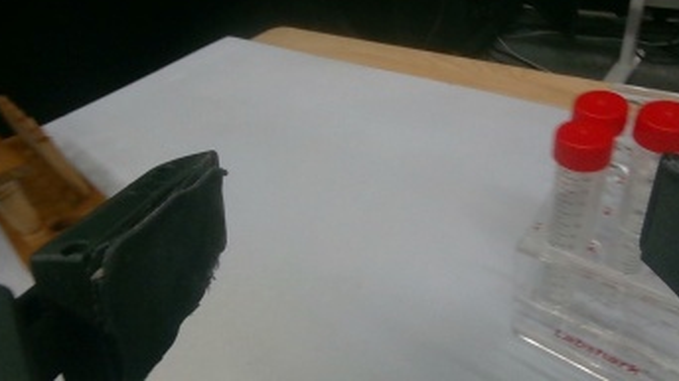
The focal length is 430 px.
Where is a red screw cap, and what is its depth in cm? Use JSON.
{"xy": [599, 109], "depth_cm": 16.6}
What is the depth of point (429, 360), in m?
0.224
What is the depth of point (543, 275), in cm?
19.1
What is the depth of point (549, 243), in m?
0.185
